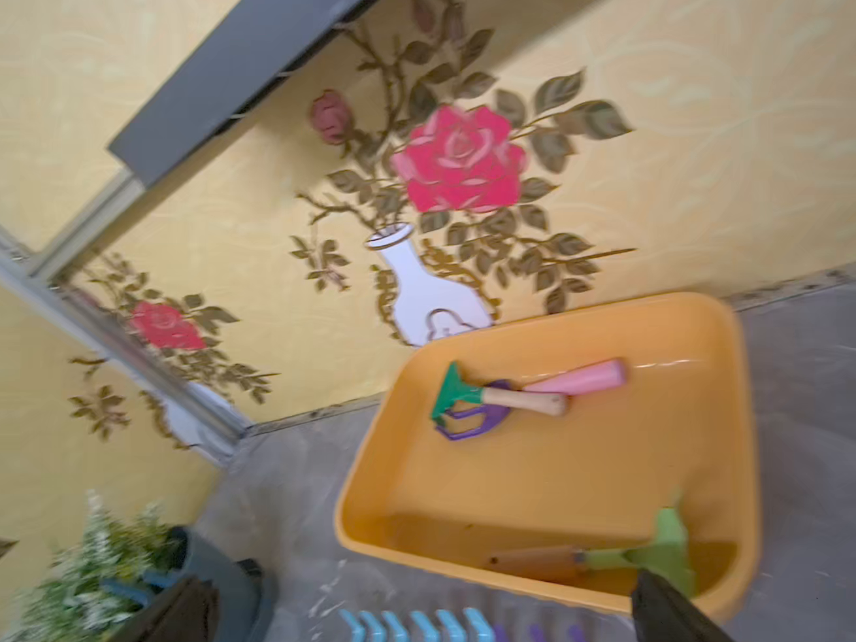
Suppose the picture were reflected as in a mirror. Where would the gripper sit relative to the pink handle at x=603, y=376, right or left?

Right

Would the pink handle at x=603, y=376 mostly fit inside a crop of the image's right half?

Yes

